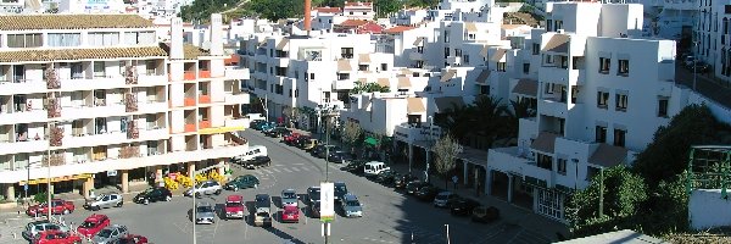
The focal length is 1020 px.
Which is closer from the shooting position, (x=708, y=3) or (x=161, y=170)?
(x=161, y=170)

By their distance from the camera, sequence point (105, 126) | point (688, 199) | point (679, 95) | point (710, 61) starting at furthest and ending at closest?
point (710, 61), point (105, 126), point (679, 95), point (688, 199)

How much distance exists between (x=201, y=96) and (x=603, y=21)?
22994mm

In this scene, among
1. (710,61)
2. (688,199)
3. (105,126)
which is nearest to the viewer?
(688,199)

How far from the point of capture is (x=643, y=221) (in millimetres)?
30438

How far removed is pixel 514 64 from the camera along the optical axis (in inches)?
2537

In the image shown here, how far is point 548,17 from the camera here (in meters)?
58.2

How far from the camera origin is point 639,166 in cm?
4112

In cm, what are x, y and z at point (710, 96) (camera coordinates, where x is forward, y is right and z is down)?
(4678, 1584, -115)

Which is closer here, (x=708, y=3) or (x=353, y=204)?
(x=353, y=204)

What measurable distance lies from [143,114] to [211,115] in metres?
4.68

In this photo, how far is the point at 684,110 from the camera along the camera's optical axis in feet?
147

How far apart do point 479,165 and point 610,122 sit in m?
8.60

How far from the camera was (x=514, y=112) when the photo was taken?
196 ft

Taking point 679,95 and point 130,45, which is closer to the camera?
point 679,95

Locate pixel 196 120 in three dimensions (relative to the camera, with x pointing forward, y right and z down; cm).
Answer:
(5850, -968, -10)

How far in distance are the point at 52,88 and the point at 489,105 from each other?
24518 millimetres

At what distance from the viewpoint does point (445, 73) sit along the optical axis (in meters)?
71.7

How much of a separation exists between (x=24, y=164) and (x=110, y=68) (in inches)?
263

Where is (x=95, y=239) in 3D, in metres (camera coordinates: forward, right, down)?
(44.62, -11.81, 5.14)

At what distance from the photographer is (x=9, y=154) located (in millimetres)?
52125

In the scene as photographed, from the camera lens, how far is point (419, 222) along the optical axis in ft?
161

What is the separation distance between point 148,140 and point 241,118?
666cm
